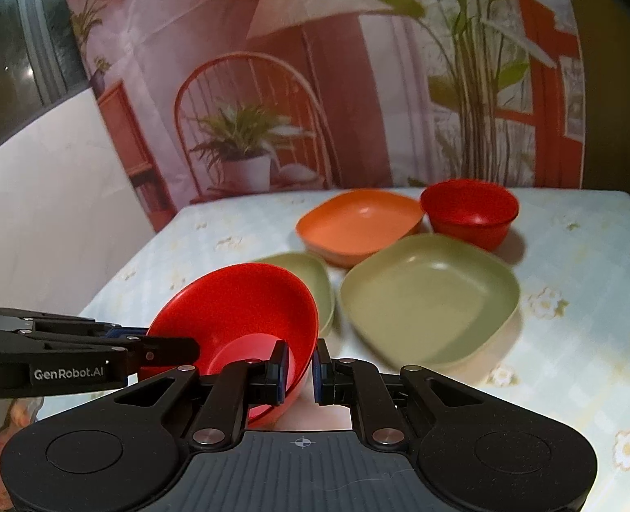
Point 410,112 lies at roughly 50.0cm from the camera.
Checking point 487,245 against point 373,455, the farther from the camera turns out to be point 487,245.
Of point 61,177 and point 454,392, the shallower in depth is point 454,392.
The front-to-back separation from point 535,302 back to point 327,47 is 22.2cm.
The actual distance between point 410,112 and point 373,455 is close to 56.0cm.
